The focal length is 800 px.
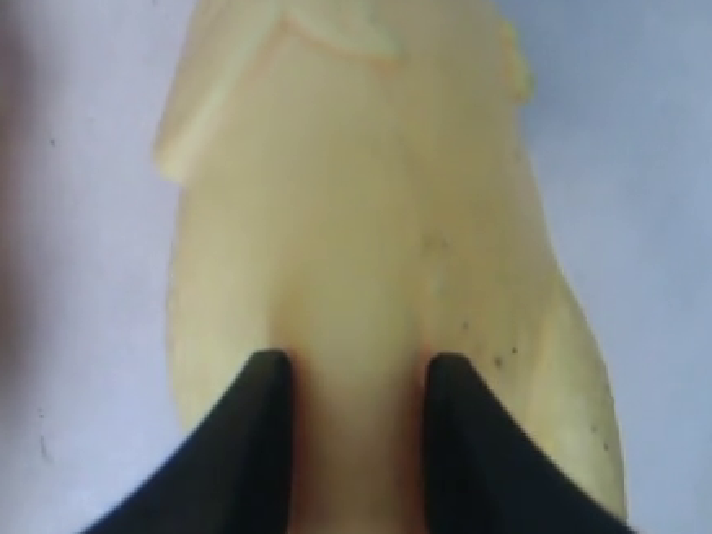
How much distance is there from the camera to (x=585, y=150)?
23.6 cm

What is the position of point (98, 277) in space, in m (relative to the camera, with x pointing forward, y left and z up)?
(0.222, 0.071, -0.003)

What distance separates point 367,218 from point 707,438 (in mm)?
192

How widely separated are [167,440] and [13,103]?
10.2 cm

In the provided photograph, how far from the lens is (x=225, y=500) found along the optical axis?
80 mm

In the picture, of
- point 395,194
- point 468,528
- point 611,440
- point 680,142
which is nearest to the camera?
point 468,528

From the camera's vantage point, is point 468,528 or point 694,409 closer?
point 468,528

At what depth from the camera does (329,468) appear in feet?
0.365

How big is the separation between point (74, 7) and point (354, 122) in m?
0.122

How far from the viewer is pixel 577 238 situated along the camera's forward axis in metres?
0.242

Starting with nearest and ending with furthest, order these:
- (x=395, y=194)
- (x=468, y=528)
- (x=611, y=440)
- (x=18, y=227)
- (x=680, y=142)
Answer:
(x=468, y=528) < (x=395, y=194) < (x=611, y=440) < (x=18, y=227) < (x=680, y=142)

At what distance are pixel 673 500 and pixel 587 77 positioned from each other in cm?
13.8

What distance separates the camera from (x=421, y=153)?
12.4 cm

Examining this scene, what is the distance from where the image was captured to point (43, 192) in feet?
0.705

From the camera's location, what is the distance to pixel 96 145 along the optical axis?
0.215 metres

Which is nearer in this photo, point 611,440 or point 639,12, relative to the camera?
point 611,440

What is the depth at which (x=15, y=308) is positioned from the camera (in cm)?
22.0

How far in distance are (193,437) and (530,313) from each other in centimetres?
6.8

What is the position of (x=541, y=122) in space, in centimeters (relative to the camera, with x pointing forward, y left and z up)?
(23.3, -5.4, 4.2)

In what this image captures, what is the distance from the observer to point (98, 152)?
215mm

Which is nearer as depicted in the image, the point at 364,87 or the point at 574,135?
the point at 364,87

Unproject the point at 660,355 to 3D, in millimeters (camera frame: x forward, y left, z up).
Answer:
(254, -94, -27)
